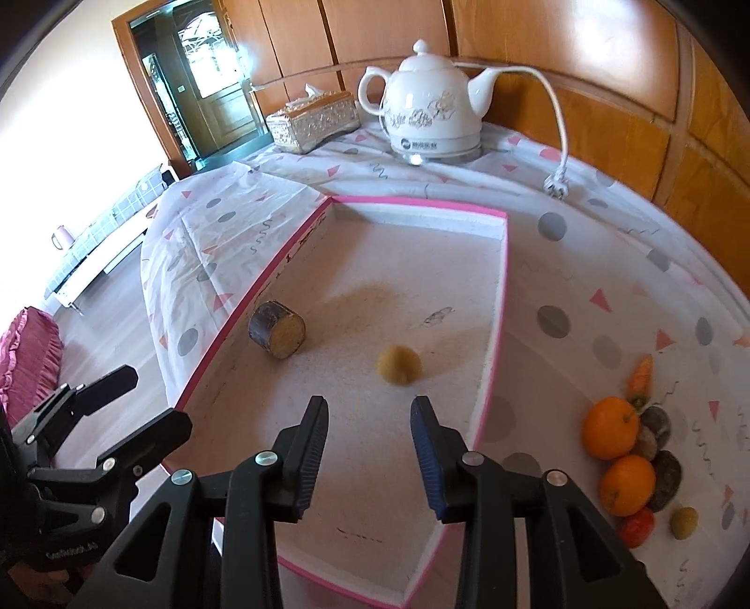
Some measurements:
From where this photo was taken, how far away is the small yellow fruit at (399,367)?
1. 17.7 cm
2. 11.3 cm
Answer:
1. 17.7 cm
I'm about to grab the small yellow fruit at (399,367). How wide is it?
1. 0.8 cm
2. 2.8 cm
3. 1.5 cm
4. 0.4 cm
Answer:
2. 2.8 cm
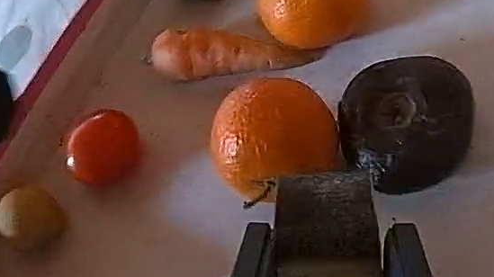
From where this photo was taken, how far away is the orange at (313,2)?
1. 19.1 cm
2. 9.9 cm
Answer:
1. 19.1 cm
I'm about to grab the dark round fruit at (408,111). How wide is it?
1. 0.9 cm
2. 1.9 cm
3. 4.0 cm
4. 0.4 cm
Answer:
3. 4.0 cm
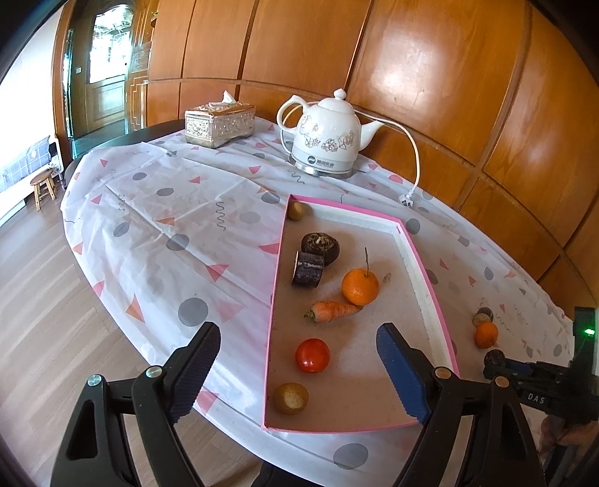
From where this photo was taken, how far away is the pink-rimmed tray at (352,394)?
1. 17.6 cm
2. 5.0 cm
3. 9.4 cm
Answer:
1. 17.6 cm
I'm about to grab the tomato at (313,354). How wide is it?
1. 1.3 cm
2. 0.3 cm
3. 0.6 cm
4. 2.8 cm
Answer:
4. 2.8 cm
